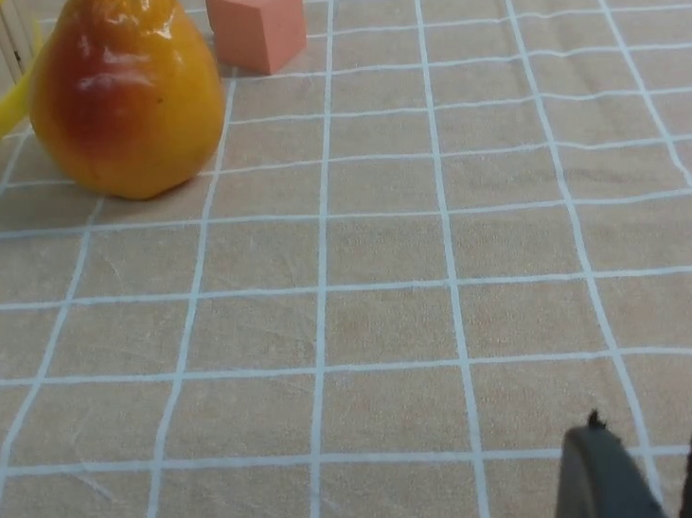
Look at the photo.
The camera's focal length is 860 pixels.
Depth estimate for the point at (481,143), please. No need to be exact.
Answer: 15 in
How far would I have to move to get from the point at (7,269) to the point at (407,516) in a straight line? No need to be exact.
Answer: 8 in
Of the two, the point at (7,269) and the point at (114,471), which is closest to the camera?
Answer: The point at (114,471)
